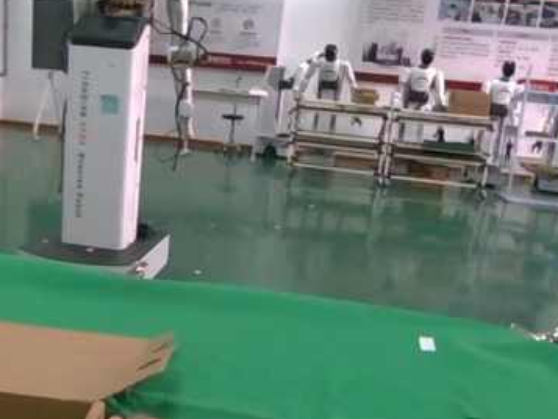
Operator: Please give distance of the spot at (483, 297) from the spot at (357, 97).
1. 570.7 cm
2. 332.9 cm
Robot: 2
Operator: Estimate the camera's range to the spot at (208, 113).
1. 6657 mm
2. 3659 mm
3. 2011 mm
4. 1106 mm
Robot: 1
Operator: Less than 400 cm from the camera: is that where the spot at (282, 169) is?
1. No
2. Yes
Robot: 1
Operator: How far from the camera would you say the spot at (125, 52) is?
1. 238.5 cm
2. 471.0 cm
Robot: 1
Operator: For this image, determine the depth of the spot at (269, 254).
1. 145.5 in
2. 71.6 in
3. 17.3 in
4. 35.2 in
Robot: 1
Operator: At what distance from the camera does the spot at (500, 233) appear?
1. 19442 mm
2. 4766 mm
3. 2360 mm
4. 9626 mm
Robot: 2
